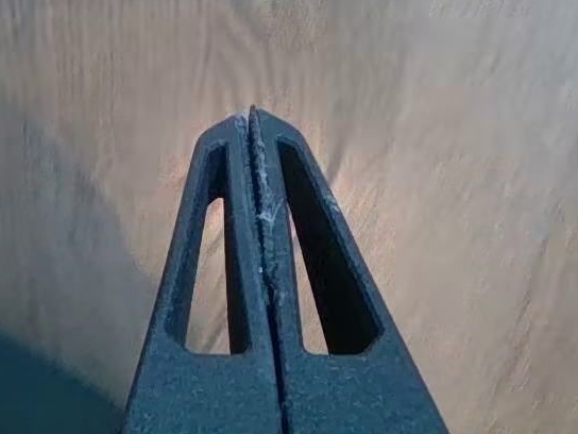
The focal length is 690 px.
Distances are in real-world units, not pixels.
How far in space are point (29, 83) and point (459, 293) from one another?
0.362 metres

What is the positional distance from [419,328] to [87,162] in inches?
11.57

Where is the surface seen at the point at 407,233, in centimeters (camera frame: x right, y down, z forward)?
(8.5, 1.2, 52.7)

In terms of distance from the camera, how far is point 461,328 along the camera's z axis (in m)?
0.571

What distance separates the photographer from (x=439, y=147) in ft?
1.613

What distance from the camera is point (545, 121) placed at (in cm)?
48.2

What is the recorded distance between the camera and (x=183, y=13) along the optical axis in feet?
1.458

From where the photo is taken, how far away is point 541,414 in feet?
2.023

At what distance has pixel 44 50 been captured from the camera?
0.457m

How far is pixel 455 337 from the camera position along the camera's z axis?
576 millimetres

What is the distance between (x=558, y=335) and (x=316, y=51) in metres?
0.300

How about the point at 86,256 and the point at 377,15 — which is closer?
the point at 377,15

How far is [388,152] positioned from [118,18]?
8.28 inches

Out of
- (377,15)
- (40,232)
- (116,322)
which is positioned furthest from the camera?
(116,322)

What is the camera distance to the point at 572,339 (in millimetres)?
576

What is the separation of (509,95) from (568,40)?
48mm

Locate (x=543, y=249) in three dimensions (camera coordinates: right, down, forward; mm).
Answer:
(183, 23, 533)

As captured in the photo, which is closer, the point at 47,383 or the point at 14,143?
the point at 14,143

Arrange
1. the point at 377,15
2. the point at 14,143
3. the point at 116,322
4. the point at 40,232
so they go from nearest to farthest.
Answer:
1. the point at 377,15
2. the point at 14,143
3. the point at 40,232
4. the point at 116,322

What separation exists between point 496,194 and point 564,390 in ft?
0.648

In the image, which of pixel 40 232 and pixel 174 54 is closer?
pixel 174 54

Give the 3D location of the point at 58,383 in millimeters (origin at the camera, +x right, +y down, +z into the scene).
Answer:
(-189, 136, 546)

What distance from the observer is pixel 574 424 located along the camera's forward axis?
24.50 inches
